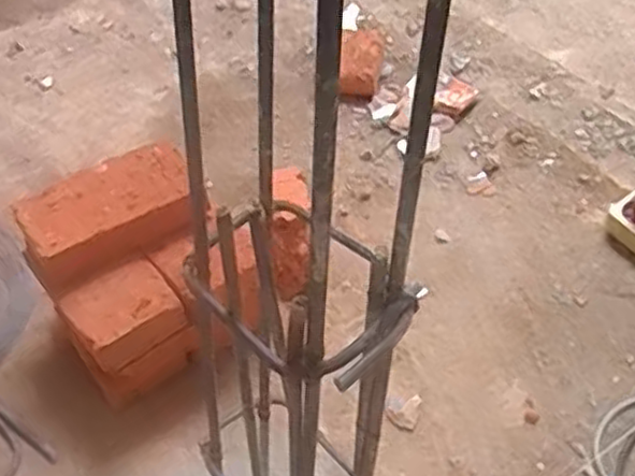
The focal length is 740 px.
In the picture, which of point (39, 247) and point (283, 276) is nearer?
point (39, 247)

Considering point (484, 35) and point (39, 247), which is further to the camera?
point (484, 35)

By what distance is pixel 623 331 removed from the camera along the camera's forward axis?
34.94 inches

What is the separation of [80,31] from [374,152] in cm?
62.8

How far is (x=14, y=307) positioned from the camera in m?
0.931

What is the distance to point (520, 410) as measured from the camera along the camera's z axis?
2.727 ft

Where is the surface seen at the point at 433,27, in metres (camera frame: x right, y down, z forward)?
(0.043, -0.079, 0.278)

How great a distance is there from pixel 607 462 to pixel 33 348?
0.664 m

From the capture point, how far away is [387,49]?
1.236 meters

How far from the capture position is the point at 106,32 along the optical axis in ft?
4.440

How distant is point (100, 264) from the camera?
0.791 metres

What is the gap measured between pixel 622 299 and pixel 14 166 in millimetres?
890

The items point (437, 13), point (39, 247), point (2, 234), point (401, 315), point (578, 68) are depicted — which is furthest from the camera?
point (578, 68)

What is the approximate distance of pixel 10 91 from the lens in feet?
4.047

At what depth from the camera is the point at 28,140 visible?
1.169 meters

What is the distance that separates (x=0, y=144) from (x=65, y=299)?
1.639 ft

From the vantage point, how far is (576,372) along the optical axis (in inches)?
33.78

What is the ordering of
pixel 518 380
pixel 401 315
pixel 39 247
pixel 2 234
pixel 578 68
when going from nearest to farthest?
pixel 401 315, pixel 39 247, pixel 518 380, pixel 2 234, pixel 578 68

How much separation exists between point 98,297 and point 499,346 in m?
0.465

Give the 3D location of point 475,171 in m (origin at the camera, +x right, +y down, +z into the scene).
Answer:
(0.227, -0.096, 1.076)

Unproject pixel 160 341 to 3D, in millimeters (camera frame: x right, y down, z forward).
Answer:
(-168, 111, 784)

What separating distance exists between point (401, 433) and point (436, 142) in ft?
1.549

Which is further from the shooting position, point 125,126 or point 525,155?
point 125,126
